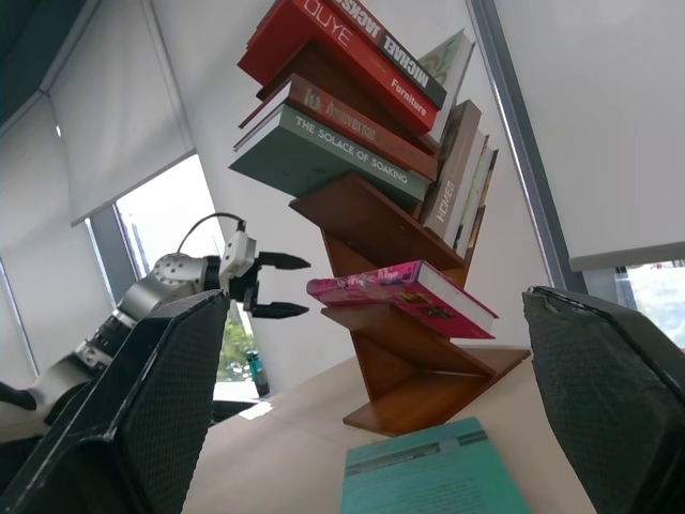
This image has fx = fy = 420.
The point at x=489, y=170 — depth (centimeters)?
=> 64.4 centimeters, roughly.
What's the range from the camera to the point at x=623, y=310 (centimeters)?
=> Looks like 7.5 centimeters.
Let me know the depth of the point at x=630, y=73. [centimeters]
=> The depth is 70.3 centimeters.
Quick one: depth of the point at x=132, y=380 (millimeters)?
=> 62 millimeters from the camera.
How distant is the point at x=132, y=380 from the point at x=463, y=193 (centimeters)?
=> My estimate is 57.7 centimeters.
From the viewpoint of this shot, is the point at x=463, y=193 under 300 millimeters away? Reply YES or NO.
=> NO
